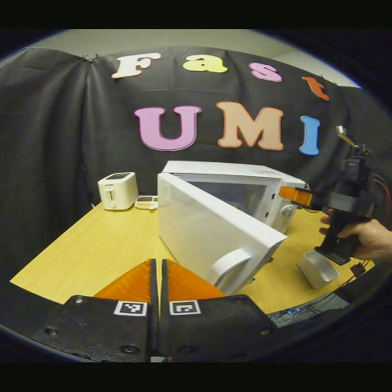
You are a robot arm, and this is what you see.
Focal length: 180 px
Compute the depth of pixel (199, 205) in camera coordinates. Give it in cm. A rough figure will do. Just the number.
27
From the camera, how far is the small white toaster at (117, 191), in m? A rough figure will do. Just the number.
0.61
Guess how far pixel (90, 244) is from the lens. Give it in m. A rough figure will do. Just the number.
0.41
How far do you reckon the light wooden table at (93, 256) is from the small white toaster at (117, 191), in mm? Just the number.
321
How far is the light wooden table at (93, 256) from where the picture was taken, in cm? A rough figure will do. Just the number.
37
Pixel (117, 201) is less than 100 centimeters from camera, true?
Yep
